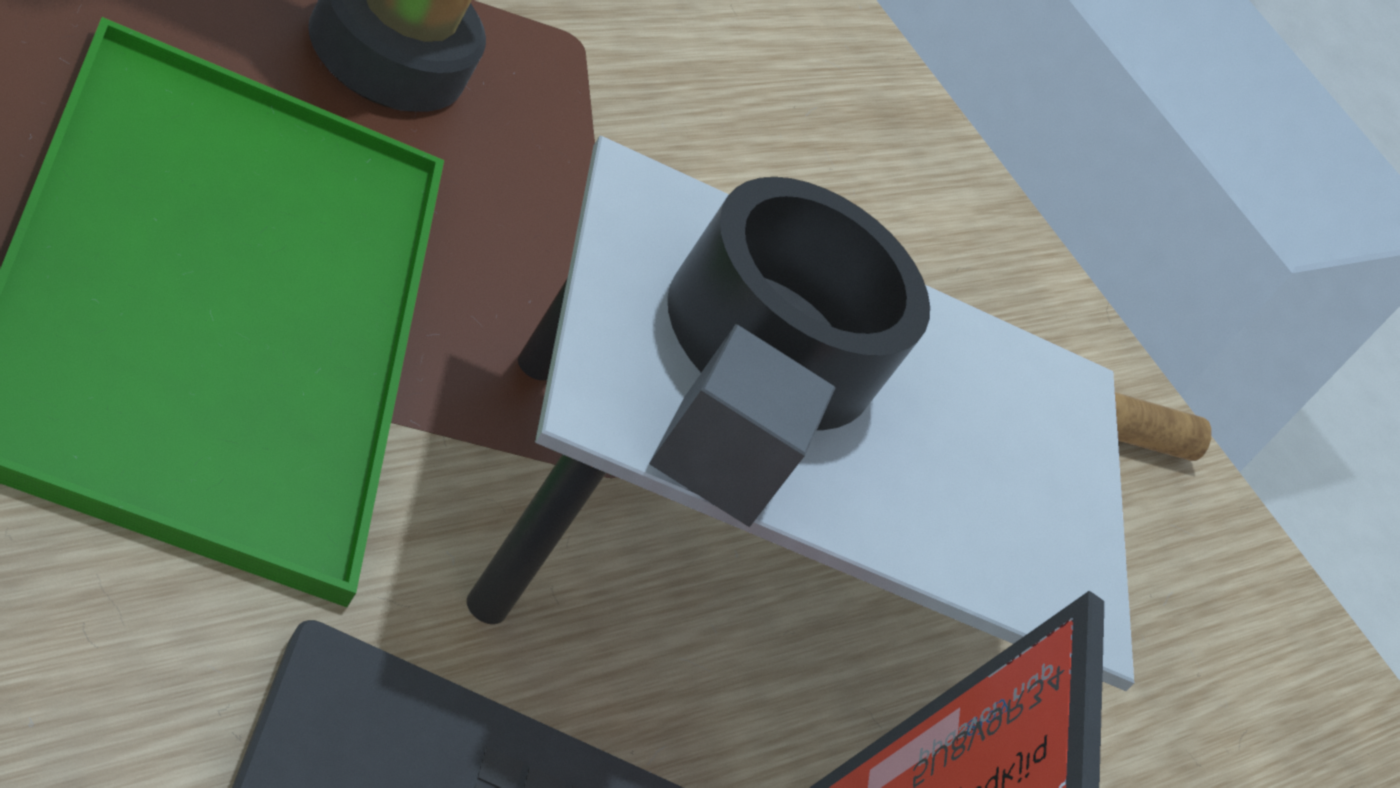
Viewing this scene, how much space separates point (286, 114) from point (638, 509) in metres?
0.261

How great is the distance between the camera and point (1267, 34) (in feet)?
7.900

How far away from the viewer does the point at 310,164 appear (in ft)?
3.718

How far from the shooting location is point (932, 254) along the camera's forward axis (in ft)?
4.380

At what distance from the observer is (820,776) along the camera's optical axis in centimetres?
103.1

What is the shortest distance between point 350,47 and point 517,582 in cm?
32.7

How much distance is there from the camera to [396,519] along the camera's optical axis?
3.327ft

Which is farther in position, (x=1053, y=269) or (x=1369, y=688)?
(x=1053, y=269)

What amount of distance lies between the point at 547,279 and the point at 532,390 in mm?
79

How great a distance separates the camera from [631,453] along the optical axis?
36.33 inches

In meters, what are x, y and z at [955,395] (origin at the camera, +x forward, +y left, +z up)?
(1.046, -0.112, -0.001)

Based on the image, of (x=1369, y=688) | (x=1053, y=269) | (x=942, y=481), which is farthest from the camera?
(x=1053, y=269)

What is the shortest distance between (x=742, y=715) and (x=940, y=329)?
0.639 ft

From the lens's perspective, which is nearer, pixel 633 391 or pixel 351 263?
pixel 633 391

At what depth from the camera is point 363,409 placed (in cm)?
104.3

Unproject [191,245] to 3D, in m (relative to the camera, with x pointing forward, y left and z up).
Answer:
(1.060, 0.226, 0.066)

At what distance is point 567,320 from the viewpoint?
3.140ft
